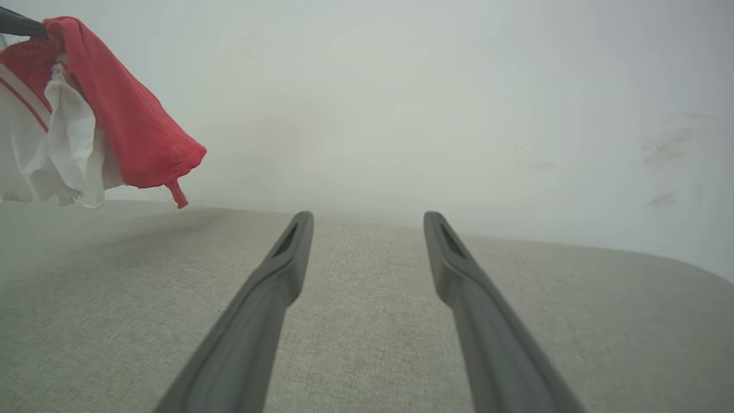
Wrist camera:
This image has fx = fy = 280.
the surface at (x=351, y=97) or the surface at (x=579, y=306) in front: The surface at (x=579, y=306)
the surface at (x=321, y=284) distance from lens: 28.7 centimetres
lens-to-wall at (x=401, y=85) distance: 48.6 centimetres
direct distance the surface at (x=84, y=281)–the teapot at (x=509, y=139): Not found
